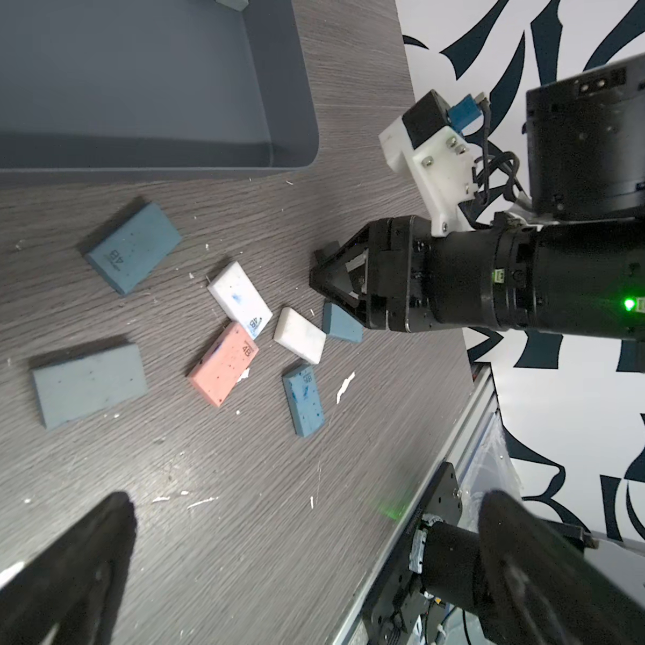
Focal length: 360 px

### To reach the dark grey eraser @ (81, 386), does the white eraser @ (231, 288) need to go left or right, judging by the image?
left

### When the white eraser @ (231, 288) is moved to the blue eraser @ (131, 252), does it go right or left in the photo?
left

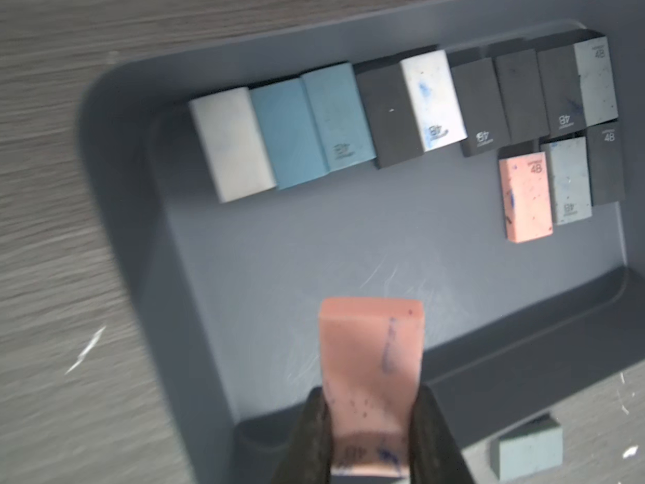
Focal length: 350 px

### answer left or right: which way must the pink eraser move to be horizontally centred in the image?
left

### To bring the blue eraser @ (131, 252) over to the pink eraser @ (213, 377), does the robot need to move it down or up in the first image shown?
down

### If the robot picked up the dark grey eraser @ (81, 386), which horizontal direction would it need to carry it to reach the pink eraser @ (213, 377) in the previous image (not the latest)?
right

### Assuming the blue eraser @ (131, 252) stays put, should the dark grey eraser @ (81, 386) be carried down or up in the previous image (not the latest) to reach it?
up

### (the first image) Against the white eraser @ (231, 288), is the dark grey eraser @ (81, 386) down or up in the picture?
down

